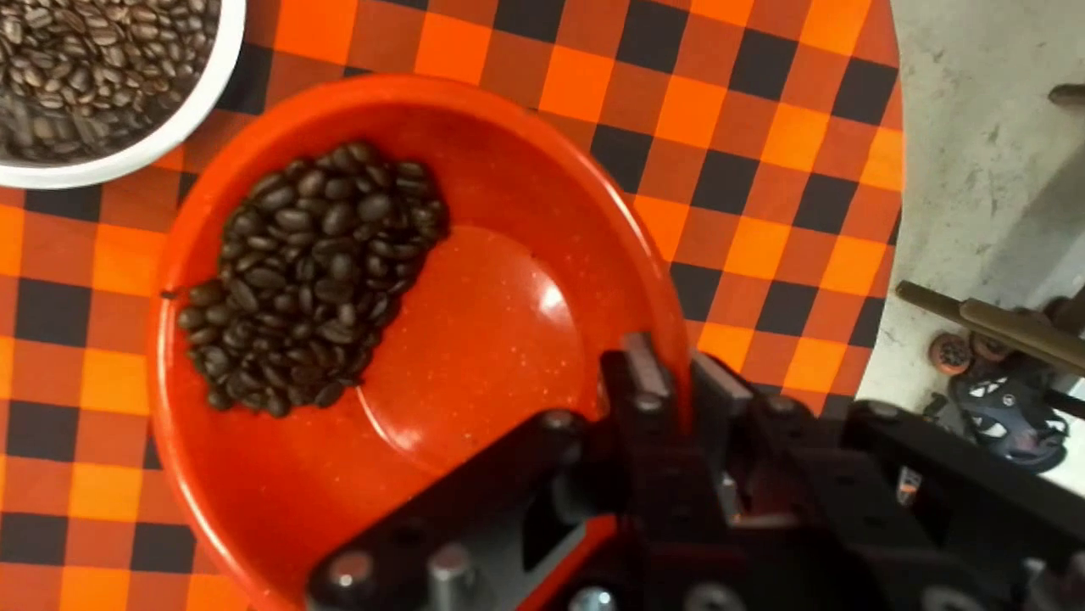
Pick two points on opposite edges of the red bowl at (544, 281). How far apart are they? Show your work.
Real size ≈ 14.5 cm
Edge pixels: (154, 431), (608, 180)
Size in the image = sqrt((608 - 154)^2 + (431 - 180)^2) = 519 px
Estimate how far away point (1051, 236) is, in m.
1.39
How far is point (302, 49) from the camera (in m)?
0.37
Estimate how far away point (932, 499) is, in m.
0.11
